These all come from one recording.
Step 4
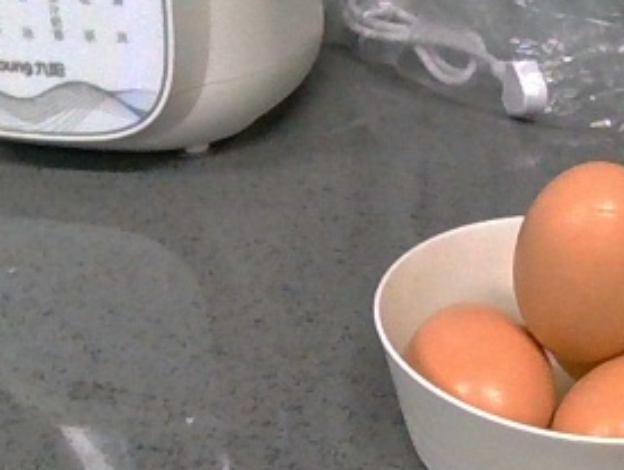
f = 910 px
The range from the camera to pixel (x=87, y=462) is 26.9cm.
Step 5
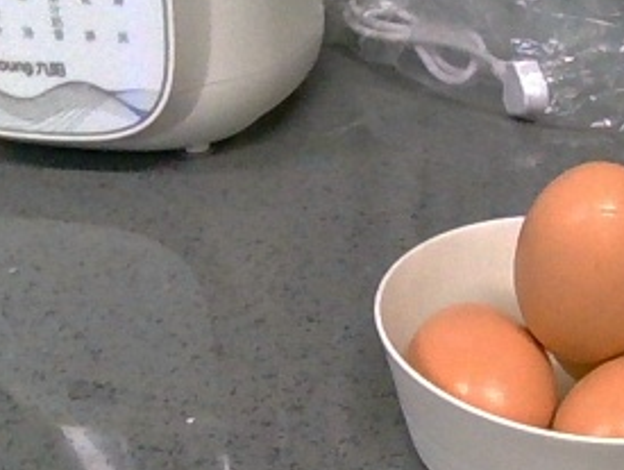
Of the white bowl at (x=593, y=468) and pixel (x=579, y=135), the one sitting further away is pixel (x=579, y=135).
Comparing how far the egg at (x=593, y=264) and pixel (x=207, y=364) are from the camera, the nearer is the egg at (x=593, y=264).
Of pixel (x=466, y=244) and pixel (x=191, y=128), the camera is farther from pixel (x=191, y=128).
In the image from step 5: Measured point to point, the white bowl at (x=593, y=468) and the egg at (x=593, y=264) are 5.3cm apart.
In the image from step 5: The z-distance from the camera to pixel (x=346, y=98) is 56.5cm.
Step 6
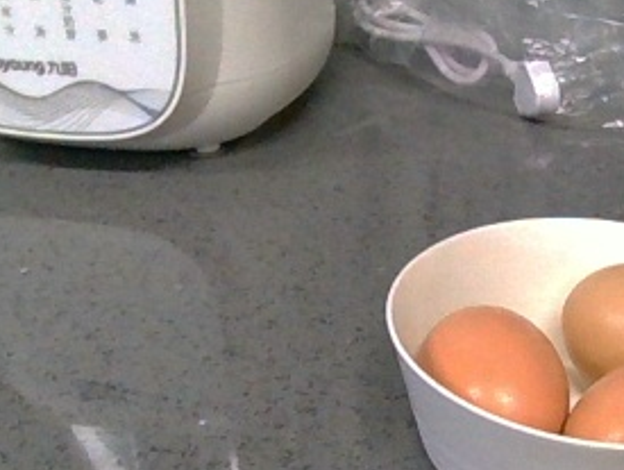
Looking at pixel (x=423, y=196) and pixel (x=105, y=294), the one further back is pixel (x=423, y=196).
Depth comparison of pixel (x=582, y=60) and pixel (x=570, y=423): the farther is pixel (x=582, y=60).
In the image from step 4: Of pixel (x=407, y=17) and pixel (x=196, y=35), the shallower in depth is pixel (x=196, y=35).
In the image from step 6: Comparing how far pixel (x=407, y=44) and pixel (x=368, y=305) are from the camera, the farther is pixel (x=407, y=44).
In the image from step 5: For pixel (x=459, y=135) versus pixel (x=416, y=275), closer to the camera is pixel (x=416, y=275).
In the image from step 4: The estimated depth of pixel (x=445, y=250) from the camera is 28.3cm.
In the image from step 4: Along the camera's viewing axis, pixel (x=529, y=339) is 25.0cm out.
